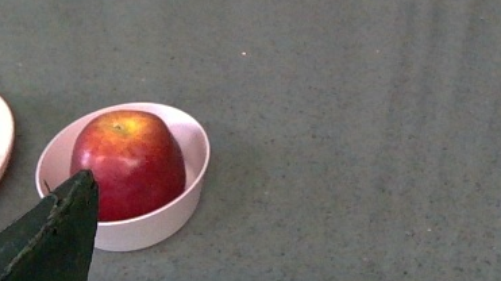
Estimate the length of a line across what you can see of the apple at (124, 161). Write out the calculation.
Physical size: about 7.4 cm
Endpoints: (101, 114), (149, 210)
Size in pixels = sqrt((149 - 101)^2 + (210 - 114)^2) = 107 px
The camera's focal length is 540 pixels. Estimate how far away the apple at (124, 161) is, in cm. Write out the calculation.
Distance = focal length * physical size / size in pixels = 540 * 7.4 / 107 = 37.3 cm
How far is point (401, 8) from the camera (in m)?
0.676
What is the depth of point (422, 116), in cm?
48.9
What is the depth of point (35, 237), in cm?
7.9
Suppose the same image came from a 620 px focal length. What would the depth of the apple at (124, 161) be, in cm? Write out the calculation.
Distance = focal length * physical size / size in pixels = 620 * 7.4 / 107 = 42.9 cm
